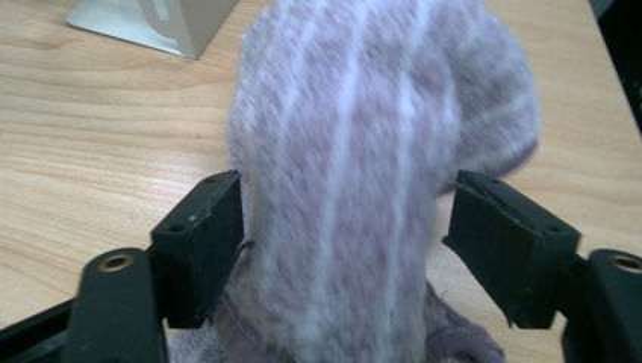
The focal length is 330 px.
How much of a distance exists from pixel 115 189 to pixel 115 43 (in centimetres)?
9.9

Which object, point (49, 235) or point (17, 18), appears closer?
point (49, 235)

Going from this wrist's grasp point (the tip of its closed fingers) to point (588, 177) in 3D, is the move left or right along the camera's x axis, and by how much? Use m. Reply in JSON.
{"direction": "right", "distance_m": 0.129}

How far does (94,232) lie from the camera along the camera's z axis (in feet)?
0.434

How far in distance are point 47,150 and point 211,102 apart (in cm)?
7.6

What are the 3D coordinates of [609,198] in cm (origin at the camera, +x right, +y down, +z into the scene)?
(14.4, 0.9, 16.2)

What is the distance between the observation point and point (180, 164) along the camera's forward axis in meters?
0.151

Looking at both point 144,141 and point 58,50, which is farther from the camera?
point 58,50

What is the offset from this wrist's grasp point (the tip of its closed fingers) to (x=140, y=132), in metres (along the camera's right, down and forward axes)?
(-0.096, -0.030, 0.046)

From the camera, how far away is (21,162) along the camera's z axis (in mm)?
145

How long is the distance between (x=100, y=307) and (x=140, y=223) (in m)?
0.096

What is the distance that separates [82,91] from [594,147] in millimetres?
274

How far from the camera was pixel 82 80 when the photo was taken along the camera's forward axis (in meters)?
0.172

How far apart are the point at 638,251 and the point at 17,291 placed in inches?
10.12

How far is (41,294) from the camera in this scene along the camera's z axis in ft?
0.392

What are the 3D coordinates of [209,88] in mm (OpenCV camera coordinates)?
(-59, -50, 176)

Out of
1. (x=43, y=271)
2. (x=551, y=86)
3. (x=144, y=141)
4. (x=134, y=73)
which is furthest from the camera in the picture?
(x=551, y=86)

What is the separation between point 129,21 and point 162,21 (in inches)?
1.68

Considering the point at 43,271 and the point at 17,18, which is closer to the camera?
the point at 43,271

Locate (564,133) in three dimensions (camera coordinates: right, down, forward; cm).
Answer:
(13.6, -2.6, 18.2)

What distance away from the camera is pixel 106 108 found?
0.164m

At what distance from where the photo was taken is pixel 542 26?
233mm

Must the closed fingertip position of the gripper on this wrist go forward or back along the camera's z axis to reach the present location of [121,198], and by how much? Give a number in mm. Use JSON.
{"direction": "forward", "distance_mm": 28}

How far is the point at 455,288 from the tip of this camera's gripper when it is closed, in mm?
62

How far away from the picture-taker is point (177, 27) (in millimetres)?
171

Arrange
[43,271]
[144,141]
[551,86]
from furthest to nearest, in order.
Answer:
[551,86] > [144,141] > [43,271]

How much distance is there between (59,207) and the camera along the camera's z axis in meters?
0.136
